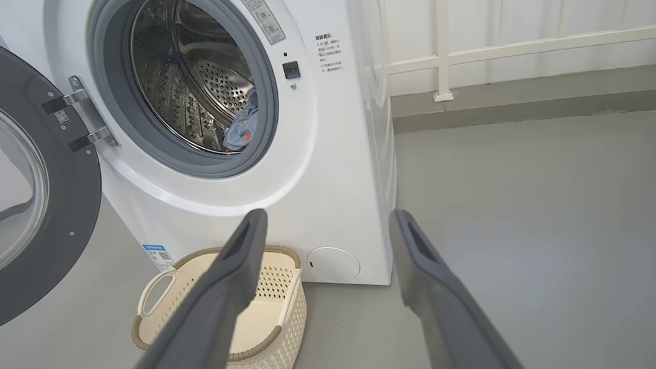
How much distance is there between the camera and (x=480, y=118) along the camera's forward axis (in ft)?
3.561

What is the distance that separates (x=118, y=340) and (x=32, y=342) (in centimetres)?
25.4

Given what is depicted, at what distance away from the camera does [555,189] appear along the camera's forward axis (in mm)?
778

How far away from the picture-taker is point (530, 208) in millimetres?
741

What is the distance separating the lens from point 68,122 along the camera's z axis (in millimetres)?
485

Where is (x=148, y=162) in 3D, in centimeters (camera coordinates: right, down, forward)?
(-34.7, -4.3, 57.4)

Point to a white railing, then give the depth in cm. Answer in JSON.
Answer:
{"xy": [544, 46], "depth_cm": 101.6}

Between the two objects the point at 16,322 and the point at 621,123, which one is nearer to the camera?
the point at 16,322

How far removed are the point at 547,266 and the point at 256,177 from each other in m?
0.581

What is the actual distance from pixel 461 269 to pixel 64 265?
2.420 feet

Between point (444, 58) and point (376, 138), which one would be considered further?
point (444, 58)

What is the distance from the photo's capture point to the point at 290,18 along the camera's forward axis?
0.377m

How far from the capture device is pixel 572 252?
2.026ft

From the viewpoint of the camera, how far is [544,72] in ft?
3.677

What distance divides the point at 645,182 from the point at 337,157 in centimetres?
80.0

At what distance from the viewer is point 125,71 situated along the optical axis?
515mm

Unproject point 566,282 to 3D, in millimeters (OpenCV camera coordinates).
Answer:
(434, 179, 567)

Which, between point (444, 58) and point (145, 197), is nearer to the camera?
point (145, 197)
